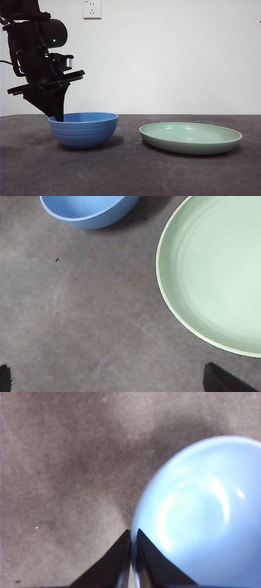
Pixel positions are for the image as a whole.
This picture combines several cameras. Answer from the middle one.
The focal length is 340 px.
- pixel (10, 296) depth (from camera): 43 centimeters
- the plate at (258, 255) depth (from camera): 35 centimeters
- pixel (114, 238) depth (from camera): 41 centimeters
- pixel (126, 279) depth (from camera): 39 centimeters
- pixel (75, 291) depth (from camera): 40 centimeters
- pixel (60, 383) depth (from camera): 36 centimeters
